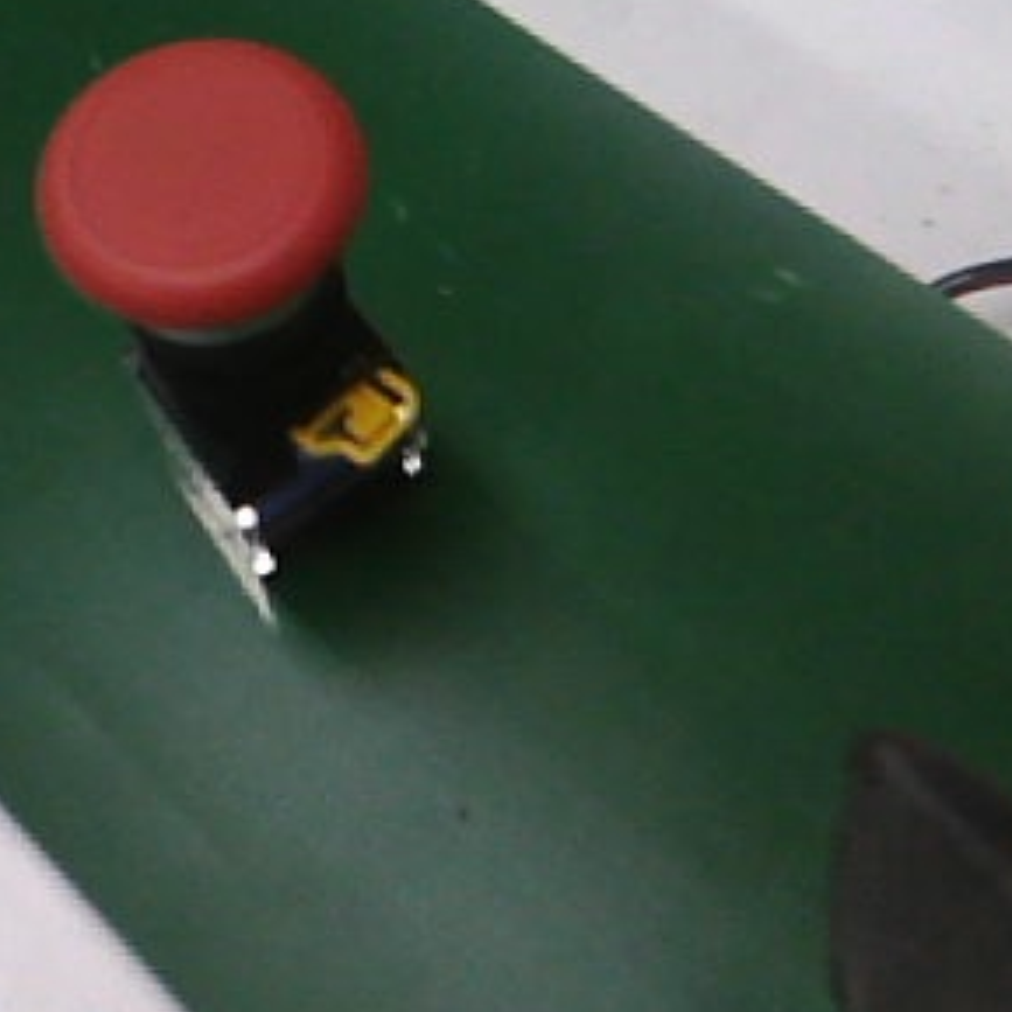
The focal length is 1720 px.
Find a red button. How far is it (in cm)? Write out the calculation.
Location: (204, 180)
Edges: (40, 185), (365, 185)
Size in pixels = 365 − 40 = 325 px
Physical size ≈ 3.6 cm
Depth = focal length × physical size / size in pixels = 1720 × 3.6 / 325 = 19.1 cm
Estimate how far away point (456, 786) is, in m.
0.229
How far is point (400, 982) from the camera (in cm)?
21.9
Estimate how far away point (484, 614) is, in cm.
23.9
